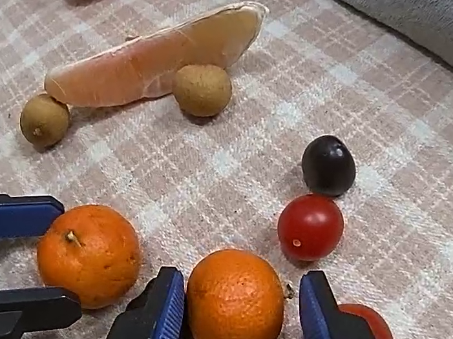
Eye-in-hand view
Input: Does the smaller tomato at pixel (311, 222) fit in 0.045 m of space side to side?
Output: Yes.
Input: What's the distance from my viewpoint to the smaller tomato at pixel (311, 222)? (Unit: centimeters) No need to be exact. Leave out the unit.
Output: 13
